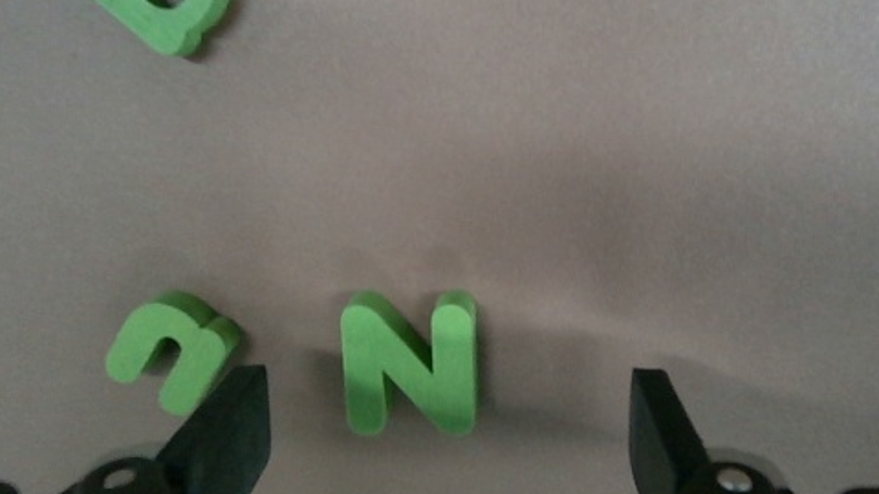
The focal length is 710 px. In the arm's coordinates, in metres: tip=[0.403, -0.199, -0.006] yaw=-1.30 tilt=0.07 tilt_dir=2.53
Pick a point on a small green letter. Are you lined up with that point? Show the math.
Small green letter: pixel (383, 350)
Where the gripper would land: (448, 416)
Offset right in the picture ≈ -0.014 m
Offset up in the picture ≈ 0.018 m
Picture right, in the arm's axes = (cos(yaw), sin(yaw)) = (cos(-1.30), sin(-1.30)) = (0.267, -0.964)
Picture up, in the arm's axes = (-sin(yaw), cos(yaw)) = (0.964, 0.267)
Move = offset right × picture right + offset up × picture up = -0.014 × (0.267, -0.964) + 0.018 × (0.964, 0.267) = (0.014, 0.018) m
New position = tip + move = (0.403, -0.199) + (0.014, 0.018) = (0.417, -0.181) m
Length of the move = √(0.014² + 0.018²) = 0.023 m
Lined up (within 0.02 m)? 0.023 ≥ 0.02, so no
